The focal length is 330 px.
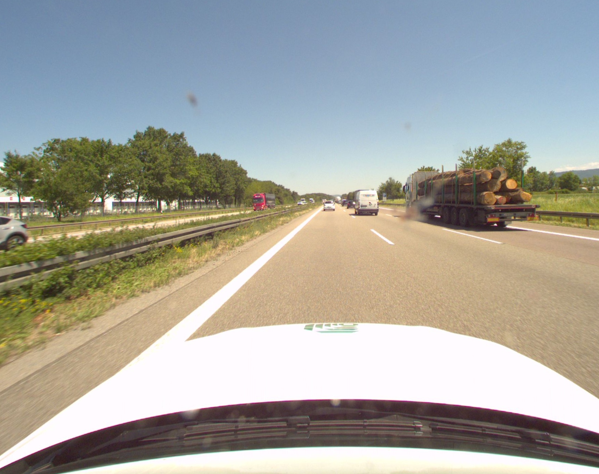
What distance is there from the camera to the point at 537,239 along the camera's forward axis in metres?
11.7

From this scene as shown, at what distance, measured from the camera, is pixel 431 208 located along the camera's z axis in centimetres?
2443

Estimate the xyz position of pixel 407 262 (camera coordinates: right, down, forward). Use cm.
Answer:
(266, 60, 800)

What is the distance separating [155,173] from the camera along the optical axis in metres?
67.3

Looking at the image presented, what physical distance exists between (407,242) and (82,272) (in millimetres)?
9525

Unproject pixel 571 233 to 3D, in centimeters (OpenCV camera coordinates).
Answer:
(1156, -10, 1324)

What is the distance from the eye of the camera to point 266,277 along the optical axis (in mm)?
6815

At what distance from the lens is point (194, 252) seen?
32.2ft

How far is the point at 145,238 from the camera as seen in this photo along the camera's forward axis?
7940 millimetres

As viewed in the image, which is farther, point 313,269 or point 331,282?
point 313,269

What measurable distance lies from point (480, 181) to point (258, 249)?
39.3 ft

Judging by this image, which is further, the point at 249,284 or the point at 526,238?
the point at 526,238

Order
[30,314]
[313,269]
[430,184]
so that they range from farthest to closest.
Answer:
1. [430,184]
2. [313,269]
3. [30,314]

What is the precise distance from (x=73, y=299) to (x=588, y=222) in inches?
945

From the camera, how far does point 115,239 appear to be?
22.7 feet

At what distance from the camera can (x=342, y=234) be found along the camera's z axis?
15.0 meters

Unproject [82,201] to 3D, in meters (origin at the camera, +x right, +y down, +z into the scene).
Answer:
(-23.40, -3.94, 38.20)

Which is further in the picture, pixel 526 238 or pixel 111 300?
pixel 526 238

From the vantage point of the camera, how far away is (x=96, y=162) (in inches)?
2281

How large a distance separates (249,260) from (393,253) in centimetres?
399

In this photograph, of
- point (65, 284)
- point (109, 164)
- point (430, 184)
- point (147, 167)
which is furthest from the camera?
point (147, 167)

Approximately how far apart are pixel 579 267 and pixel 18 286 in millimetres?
10122

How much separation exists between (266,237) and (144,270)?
306 inches
